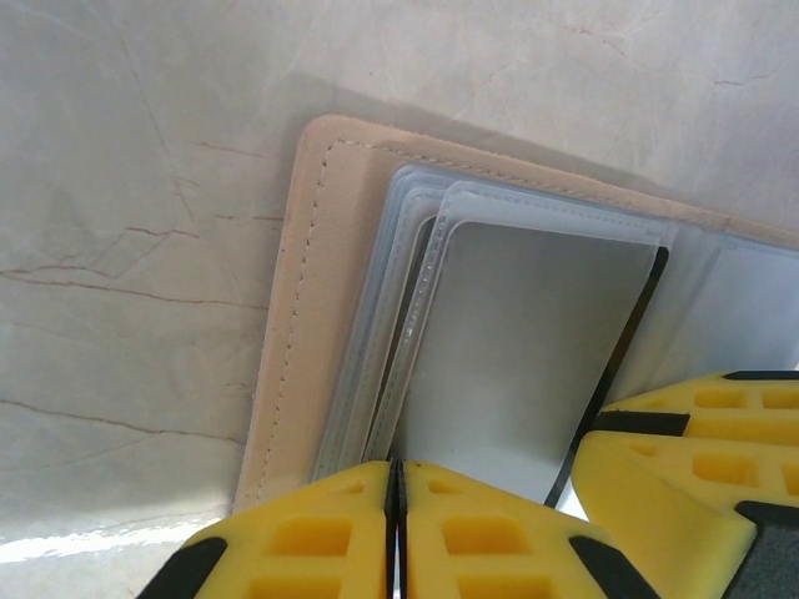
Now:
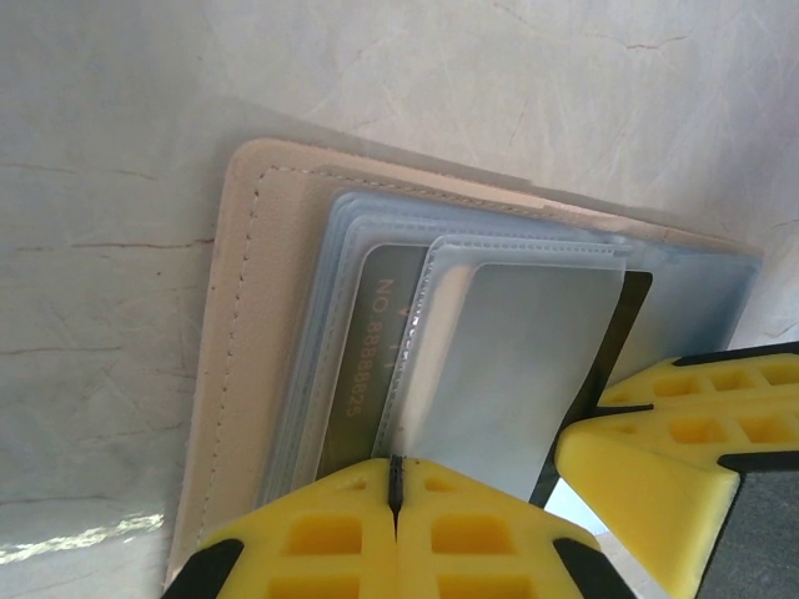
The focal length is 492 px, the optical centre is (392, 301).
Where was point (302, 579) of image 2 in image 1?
on the gripper
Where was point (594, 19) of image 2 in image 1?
[688, 56]
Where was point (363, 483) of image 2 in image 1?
on the gripper
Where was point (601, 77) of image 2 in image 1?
[689, 108]
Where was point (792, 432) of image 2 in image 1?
out of view
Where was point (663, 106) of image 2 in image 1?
[745, 137]
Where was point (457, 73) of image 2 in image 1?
[567, 97]
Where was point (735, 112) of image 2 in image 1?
out of view
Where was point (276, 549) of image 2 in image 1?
on the gripper
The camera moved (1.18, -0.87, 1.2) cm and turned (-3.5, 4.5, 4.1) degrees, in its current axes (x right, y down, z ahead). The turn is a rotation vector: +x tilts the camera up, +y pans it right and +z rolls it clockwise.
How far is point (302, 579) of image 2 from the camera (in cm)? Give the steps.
Same point in image 1: it moves with the camera, so can't triangulate
Depth by eye ~ 5.7 cm
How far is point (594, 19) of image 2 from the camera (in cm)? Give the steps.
Same point in image 1: (688, 56)
Lens distortion: small
Corrected for the turn = (688, 56) rotated by (3.5, -4.5, -4.1) degrees = (628, 9)
Disparity in x = 628 - 594 = 34 px
Pixels from centre = 628 - 392 = 236 px
Depth = (focal length * move right - pixels from centre * move ahead) / disparity = (492 * 1.18 - 236 * 1.2) / 34 = (580.56 - 283.2) / 34 = 297.36 / 34 = 8.7 cm
